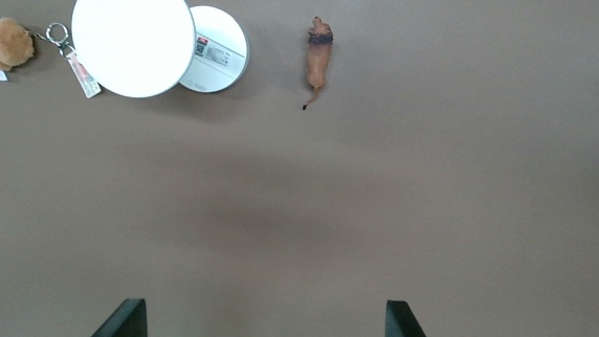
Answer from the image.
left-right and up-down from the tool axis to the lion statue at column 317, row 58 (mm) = right: 43 and up: 161
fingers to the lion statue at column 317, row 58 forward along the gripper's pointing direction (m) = 0.400
